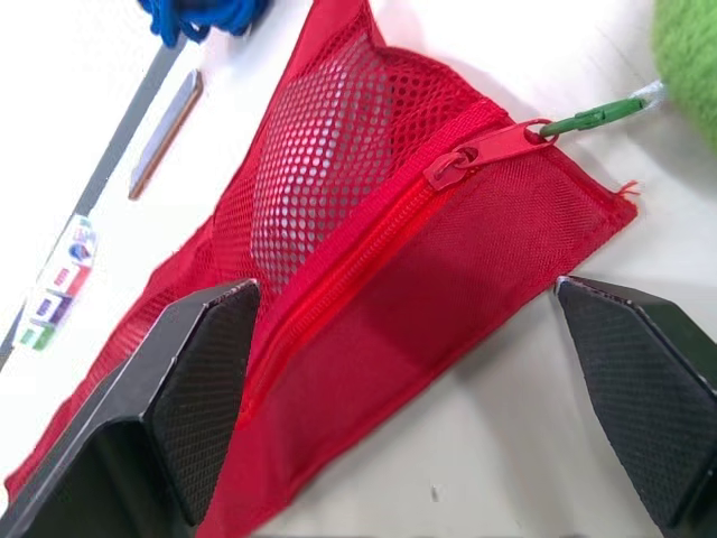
The estimated distance from the spot at column 615, row 82 to the green tag at column 594, row 116 is 1.5 cm.
Of the pair the green tag at column 594, row 116 and the spot at column 366, row 228, the one farther out is the spot at column 366, row 228.
Between the spot at column 365, row 487 and the spot at column 545, row 507, the object deeper in the scene is the spot at column 365, row 487.
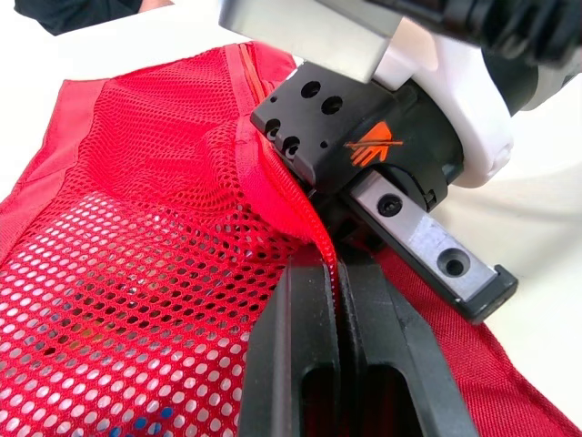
The estimated distance from the spot at column 9, row 230 to the spot at column 162, row 291 is 10.0 cm.
Of the pair the spot at column 556, row 77 and the spot at column 100, row 150, the one farther out is the spot at column 100, row 150.
Between the spot at column 19, row 385 and the spot at column 9, row 230, the object deeper in the scene is the spot at column 9, row 230.
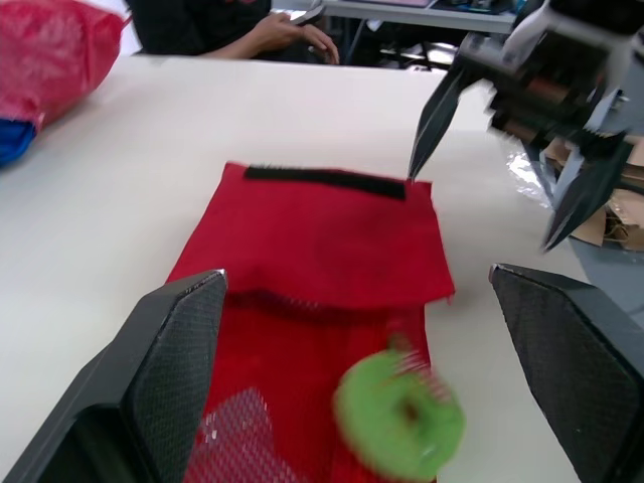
The estimated distance from the spot at column 106, row 62 to the spot at column 569, row 227 is 56.4 cm.
Of the pair the spot at column 560, row 268 and the spot at column 452, row 456, the one farther out is the spot at column 560, row 268.
Between the spot at column 569, row 227 and the spot at column 207, row 325, the object deeper in the scene is the spot at column 569, row 227.
